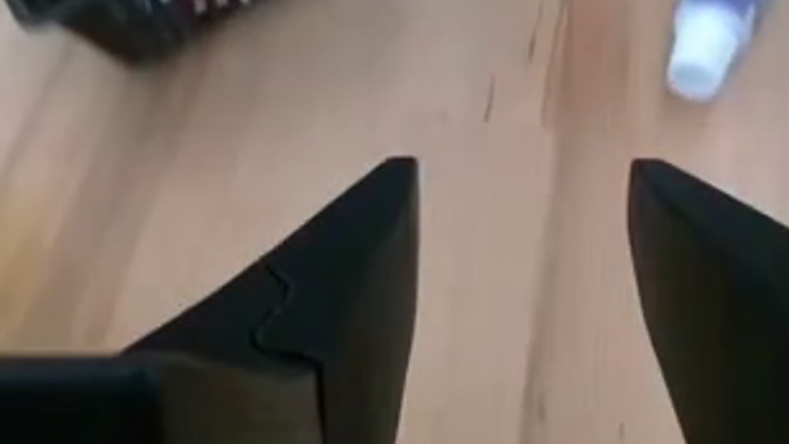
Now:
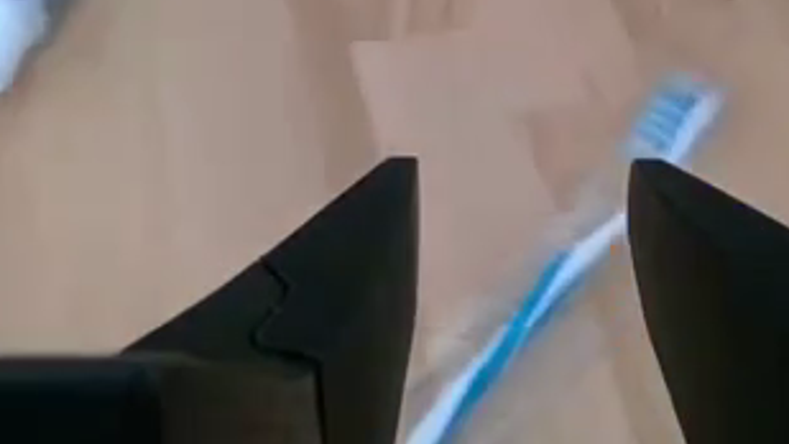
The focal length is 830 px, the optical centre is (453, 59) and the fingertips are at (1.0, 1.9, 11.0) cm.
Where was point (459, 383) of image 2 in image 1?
out of view
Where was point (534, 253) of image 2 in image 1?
out of view
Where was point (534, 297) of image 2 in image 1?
out of view
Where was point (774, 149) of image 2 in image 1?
out of view
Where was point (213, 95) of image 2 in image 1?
out of view
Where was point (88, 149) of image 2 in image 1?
[773, 177]
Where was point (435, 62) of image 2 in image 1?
out of view
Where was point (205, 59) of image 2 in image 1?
out of view
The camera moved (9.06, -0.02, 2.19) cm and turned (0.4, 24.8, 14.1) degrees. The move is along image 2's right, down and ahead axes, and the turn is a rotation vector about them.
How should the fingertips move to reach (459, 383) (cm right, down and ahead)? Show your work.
In image 1: out of view, so can't triangulate
Depth by eye: about 20.4 cm
Right of the camera = (x - centre x) * depth / focal length = (459 - 453) * 20.4 / 830 = 0.1 cm
Down from the camera = (y - centre y) * depth / focal length = (383 - 59) * 20.4 / 830 = 8.0 cm
From the fingertips = (right, down, depth) - fingertips = (0.1, 8.0, 20.4) - (1.0, 1.9, 11.0) = (-0.9, 6.1, 9.4) cm
Between the fingers? no
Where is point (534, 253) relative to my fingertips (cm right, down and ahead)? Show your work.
In image 1: out of view, so can't triangulate
Depth by eye: about 23.0 cm
Right of the camera = (x - centre x) * depth / focal length = (534 - 453) * 23.0 / 830 = 2.2 cm
Down from the camera = (y - centre y) * depth / focal length = (253 - 59) * 23.0 / 830 = 5.4 cm
From the fingertips = (right, down, depth) - fingertips = (2.2, 5.4, 23.0) - (1.0, 1.9, 11.0) = (1.2, 3.5, 12.0) cm
Between the fingers? no
